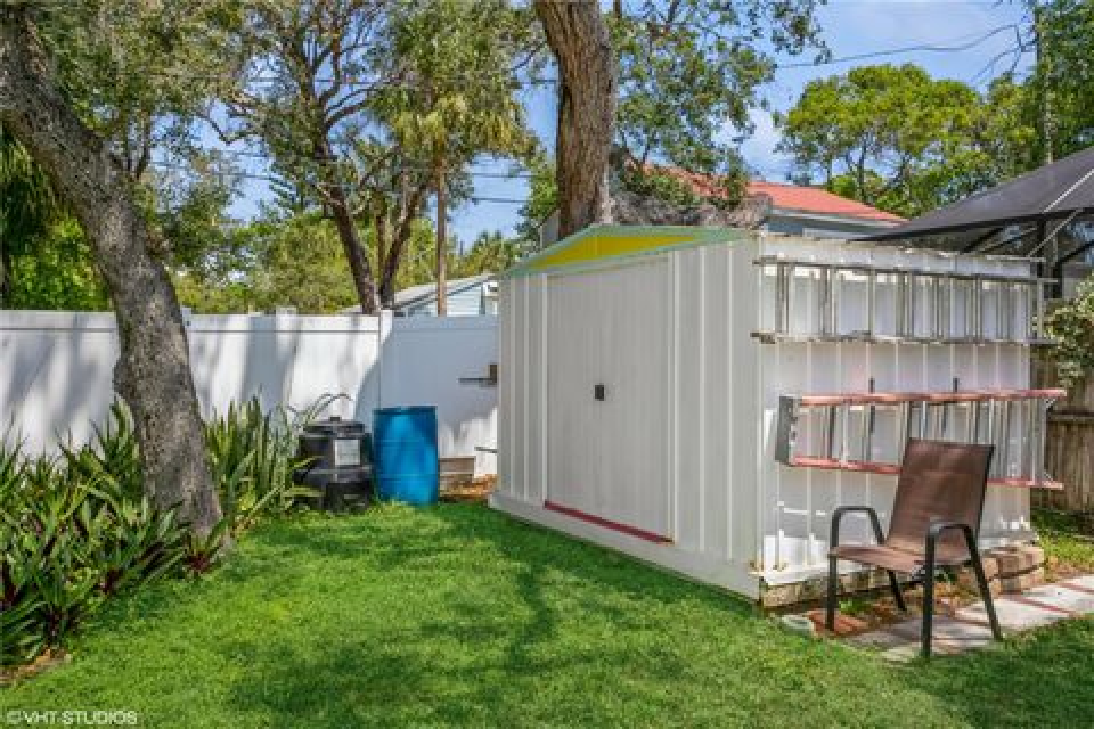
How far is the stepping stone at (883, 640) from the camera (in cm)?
430.1
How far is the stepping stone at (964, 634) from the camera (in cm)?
437.5
